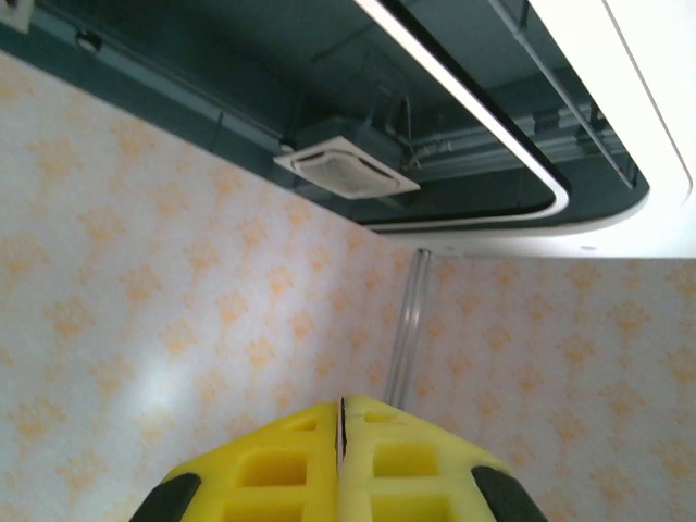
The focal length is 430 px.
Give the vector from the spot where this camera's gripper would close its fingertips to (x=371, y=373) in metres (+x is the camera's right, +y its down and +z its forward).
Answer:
(0.058, 0.197, 0.796)

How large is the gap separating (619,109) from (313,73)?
86.87 inches

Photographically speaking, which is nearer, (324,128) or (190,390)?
(190,390)

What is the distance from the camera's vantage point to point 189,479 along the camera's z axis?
2.42 inches

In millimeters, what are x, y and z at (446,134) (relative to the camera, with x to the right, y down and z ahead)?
(745, -918, 3067)

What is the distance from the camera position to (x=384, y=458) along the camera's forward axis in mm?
72

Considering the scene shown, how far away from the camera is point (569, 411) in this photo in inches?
26.95

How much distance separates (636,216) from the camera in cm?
283.1

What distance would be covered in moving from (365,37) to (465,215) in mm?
1609

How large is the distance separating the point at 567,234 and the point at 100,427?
341.1 centimetres

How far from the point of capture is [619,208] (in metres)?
2.919

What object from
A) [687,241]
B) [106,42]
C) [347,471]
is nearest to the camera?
[347,471]

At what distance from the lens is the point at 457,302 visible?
886mm

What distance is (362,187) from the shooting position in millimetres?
3716

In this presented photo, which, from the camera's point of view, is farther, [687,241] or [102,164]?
[687,241]

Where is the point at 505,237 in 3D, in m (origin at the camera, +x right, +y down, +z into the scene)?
(1.368, -0.206, 3.596)

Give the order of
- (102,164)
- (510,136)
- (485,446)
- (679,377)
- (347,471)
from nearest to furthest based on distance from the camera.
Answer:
(347,471)
(102,164)
(679,377)
(485,446)
(510,136)

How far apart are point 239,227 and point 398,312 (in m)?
0.417

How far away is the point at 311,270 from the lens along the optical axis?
783mm

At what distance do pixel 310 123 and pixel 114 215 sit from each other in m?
3.334

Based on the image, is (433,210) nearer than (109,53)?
No

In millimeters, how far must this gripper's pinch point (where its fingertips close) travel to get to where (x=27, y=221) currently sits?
561

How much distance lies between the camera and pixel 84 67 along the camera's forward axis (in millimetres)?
3152

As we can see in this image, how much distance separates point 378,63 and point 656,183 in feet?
6.449

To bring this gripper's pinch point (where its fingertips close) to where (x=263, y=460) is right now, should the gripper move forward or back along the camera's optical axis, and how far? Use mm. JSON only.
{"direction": "back", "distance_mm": 21}

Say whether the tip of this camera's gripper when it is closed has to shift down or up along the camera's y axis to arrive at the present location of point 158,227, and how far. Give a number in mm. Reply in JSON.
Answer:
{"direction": "up", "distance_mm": 83}

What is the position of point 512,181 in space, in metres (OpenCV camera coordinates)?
(1.351, -0.643, 3.386)
